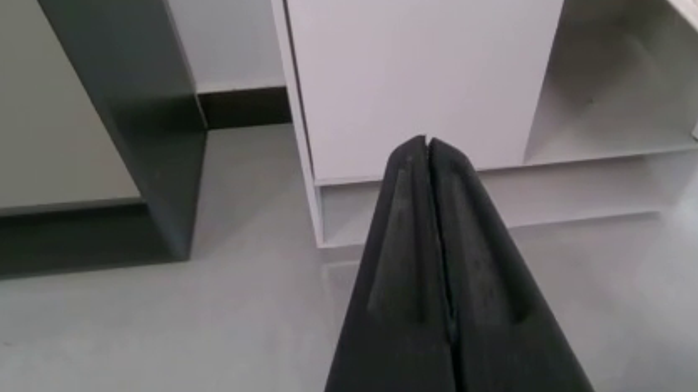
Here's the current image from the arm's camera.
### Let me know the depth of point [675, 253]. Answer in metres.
0.528 m

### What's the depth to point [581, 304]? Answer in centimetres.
50.2 cm

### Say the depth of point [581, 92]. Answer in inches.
20.3 in

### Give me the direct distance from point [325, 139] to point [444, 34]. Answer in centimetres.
12.9 cm

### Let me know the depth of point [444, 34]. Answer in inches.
14.5 in

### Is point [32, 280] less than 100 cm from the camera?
yes

